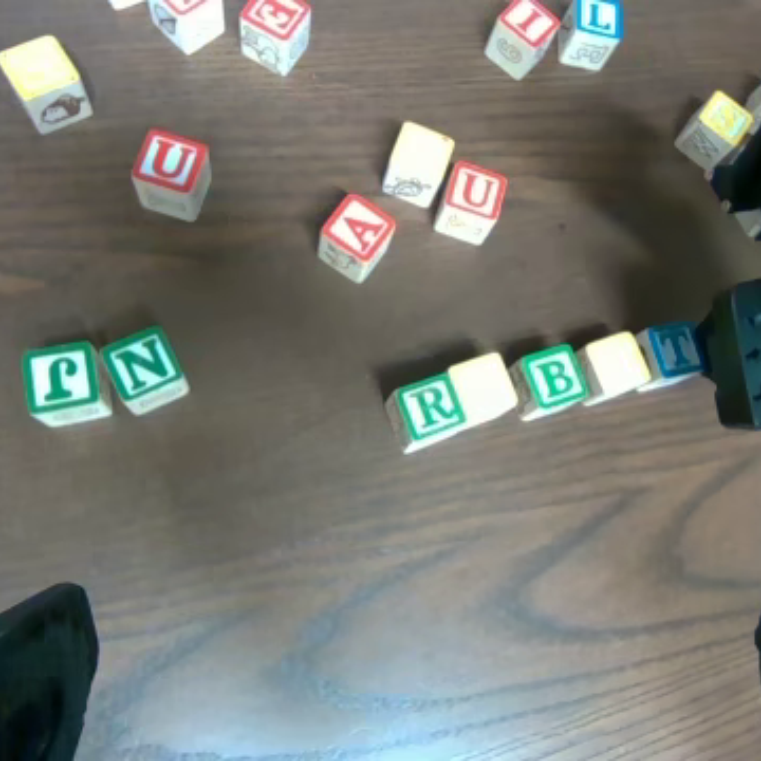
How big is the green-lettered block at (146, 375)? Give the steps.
True span ~ 3.6 cm
Endpoints: (129, 336), (160, 405)
Span in pixels = sqrt((160 - 129)**2 + (405 - 336)**2) = 76 px
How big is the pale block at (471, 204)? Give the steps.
True span ~ 4.0 cm
Endpoints: (460, 240), (483, 169)
Span in pixels = sqrt((483 - 460)**2 + (240 - 169)**2) = 75 px
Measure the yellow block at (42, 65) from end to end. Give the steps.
True span ~ 3.0 cm
Endpoints: (9, 78), (66, 56)
Span in pixels = sqrt((66 - 9)**2 + (78 - 56)**2) = 61 px
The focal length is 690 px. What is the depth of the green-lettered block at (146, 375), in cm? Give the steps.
Depth = focal length * true span / span in pixels = 690 * 3.6 / 76 = 32.7 cm
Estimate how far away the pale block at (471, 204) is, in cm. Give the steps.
Depth = focal length * true span / span in pixels = 690 * 4.0 / 75 = 36.8 cm
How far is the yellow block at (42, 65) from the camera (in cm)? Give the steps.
Depth = focal length * true span / span in pixels = 690 * 3.0 / 61 = 33.9 cm
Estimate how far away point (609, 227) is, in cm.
42.6
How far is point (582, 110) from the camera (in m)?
0.444
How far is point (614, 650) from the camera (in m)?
0.360
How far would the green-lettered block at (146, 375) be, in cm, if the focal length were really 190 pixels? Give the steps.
Depth = focal length * true span / span in pixels = 190 * 3.6 / 76 = 9.0 cm
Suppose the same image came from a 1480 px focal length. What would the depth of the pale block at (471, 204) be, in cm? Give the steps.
Depth = focal length * true span / span in pixels = 1480 * 4.0 / 75 = 78.9 cm
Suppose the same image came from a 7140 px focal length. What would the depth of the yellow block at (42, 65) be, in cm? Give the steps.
Depth = focal length * true span / span in pixels = 7140 * 3.0 / 61 = 351.1 cm
